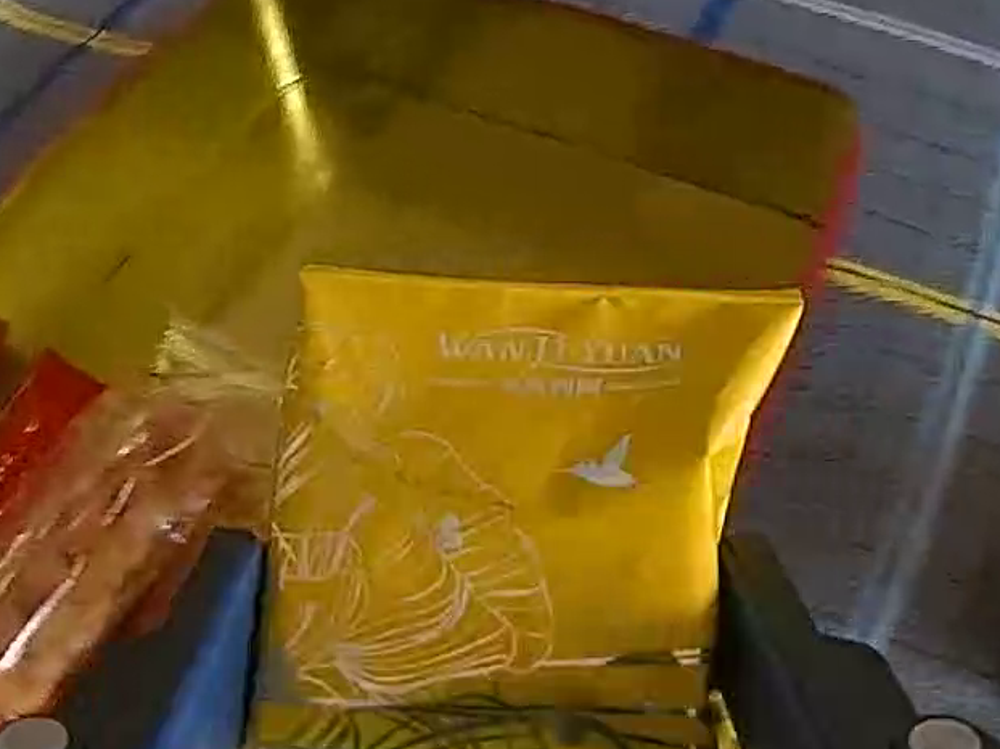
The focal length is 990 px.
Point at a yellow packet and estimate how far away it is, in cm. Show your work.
Position in the image: (507, 470)
Endpoints: (275, 485), (726, 507)
Span in pixels = sqrt((726 - 275)^2 + (507 - 485)^2) = 452 px
Actual span ≈ 5.3 cm
Depth = focal length * actual span / span in pixels = 990 * 5.3 / 452 = 11.6 cm
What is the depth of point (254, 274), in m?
0.257
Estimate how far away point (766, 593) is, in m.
0.099
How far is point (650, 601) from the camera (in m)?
0.102
